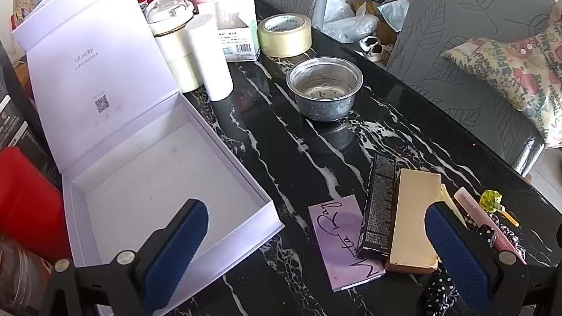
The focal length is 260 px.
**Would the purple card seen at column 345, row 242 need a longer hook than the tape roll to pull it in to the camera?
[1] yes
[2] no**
[2] no

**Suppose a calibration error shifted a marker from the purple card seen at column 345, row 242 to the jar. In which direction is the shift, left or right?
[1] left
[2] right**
[1] left

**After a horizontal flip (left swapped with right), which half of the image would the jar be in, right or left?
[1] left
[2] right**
[2] right

